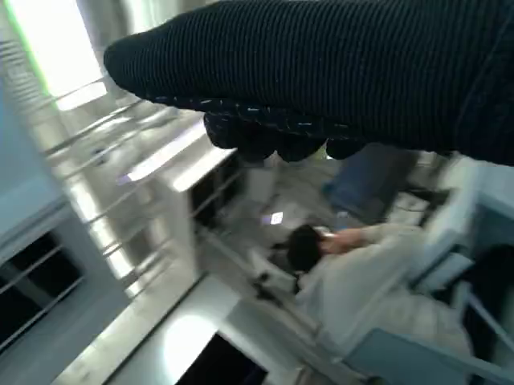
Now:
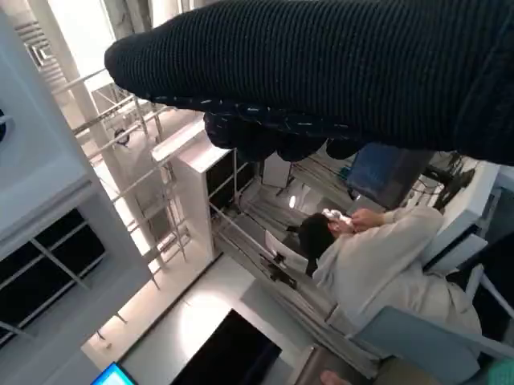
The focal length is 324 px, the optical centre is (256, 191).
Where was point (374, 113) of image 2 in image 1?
on the gripper
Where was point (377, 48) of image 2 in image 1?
on the gripper
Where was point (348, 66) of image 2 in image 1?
on the gripper
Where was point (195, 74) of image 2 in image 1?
on the gripper
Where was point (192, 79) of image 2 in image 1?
on the gripper
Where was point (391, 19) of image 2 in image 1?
on the gripper
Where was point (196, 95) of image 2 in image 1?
on the gripper
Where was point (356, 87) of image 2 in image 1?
on the gripper
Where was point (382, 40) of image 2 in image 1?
on the gripper
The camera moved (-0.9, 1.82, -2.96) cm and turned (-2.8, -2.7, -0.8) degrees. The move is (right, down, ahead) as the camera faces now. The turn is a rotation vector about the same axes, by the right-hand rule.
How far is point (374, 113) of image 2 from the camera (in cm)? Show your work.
Same point in image 1: it moves with the camera, so can't triangulate
Depth ≈ 6.1 cm
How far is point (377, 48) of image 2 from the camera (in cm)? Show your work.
Same point in image 1: it moves with the camera, so can't triangulate
Depth ≈ 5.7 cm
